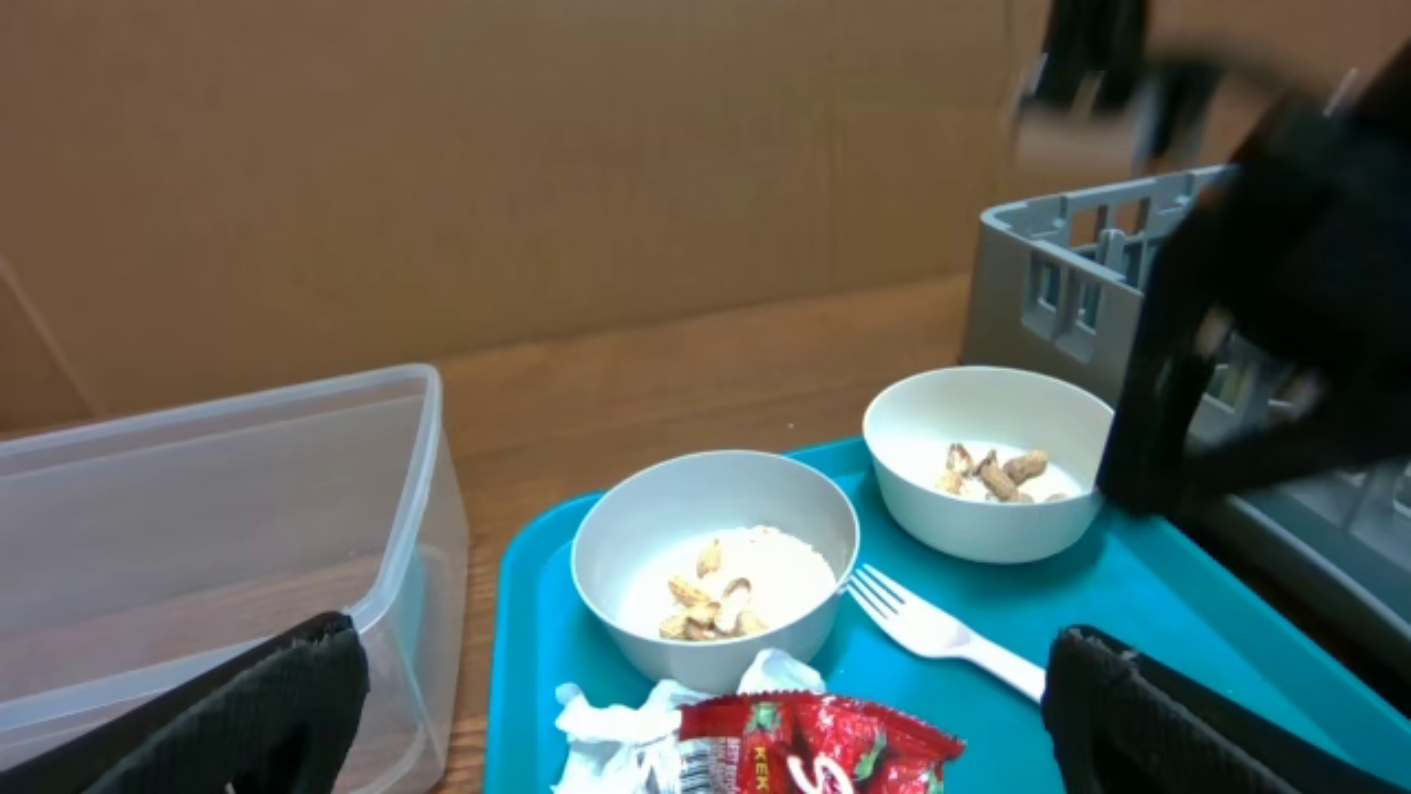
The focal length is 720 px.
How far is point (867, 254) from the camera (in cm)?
62.5
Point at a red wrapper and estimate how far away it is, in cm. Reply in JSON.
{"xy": [785, 742], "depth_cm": 19.3}
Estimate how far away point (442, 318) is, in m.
0.601
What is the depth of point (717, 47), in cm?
52.8
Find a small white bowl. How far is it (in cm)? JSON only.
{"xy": [982, 406], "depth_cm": 39.7}
